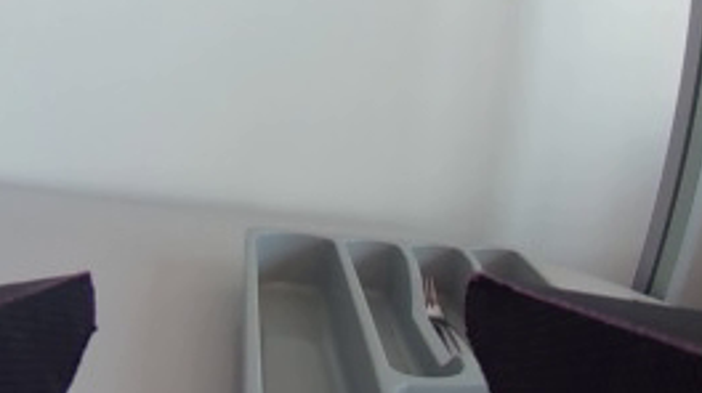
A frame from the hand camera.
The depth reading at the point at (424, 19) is 79 centimeters.
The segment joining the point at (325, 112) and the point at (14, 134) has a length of 43 centimeters.
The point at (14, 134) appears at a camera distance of 73 centimeters.
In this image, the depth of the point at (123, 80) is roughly 74 centimeters.
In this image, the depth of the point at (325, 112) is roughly 80 centimeters.
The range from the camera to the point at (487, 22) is 81 centimeters.
